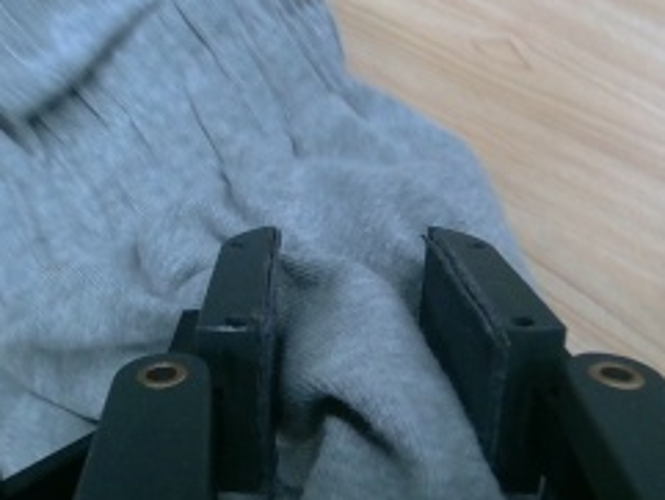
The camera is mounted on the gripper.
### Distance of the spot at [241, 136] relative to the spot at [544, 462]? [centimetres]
8.6 cm or so.

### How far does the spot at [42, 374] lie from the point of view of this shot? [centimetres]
About 10.4 cm from the camera.

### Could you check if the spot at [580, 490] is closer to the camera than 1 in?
no

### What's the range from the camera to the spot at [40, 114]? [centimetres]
I'd estimate 11.6 cm.

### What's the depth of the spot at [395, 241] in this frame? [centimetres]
Close to 11.0 cm.

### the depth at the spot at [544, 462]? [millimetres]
Around 75 mm.

